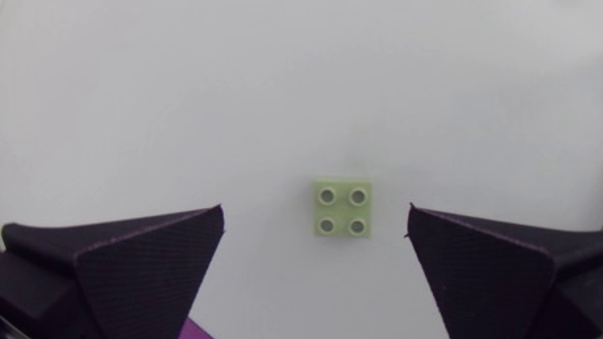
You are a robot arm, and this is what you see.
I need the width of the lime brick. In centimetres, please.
The real width of the lime brick is roughly 3.0 cm.

